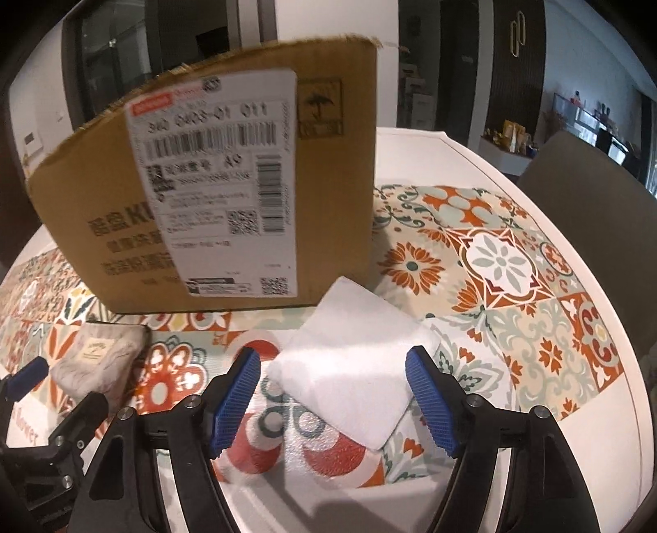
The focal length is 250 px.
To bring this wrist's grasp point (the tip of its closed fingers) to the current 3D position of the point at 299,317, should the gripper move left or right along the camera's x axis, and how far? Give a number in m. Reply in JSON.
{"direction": "left", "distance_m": 0.023}

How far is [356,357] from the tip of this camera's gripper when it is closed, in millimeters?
17

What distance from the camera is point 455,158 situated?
1.192 ft

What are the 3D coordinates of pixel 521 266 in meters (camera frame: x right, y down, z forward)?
(0.175, -0.015, 0.187)

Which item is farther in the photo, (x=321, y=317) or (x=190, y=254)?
(x=321, y=317)

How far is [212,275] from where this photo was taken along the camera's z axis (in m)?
0.14

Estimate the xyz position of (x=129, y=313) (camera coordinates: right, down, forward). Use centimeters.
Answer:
(-17.6, 2.7, 16.7)

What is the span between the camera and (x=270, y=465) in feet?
0.34

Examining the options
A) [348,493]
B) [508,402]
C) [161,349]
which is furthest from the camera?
[161,349]

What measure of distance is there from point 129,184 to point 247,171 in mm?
62

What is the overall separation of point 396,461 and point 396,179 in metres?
0.30

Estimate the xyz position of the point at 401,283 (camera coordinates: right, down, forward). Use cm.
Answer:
(5.1, 0.1, 18.0)

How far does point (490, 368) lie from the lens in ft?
0.43

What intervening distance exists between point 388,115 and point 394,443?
1408 millimetres

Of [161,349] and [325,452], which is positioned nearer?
[325,452]

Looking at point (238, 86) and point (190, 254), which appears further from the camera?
point (190, 254)

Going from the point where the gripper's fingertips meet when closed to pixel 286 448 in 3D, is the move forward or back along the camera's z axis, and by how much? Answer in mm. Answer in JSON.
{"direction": "back", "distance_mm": 21}

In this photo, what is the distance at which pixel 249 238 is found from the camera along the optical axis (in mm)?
120

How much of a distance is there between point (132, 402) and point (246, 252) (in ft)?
0.44

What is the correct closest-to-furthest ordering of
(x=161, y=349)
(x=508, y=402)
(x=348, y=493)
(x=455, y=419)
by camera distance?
(x=455, y=419)
(x=348, y=493)
(x=508, y=402)
(x=161, y=349)

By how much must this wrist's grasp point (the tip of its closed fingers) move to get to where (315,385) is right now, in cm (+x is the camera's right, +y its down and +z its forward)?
(-1.0, 1.9, 0.0)

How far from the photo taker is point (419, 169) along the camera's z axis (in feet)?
1.05

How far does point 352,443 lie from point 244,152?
0.14m

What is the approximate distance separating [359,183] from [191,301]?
5.23 inches

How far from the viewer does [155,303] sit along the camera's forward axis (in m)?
0.16

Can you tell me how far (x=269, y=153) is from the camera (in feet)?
0.29

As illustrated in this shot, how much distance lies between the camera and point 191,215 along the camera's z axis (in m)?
0.10
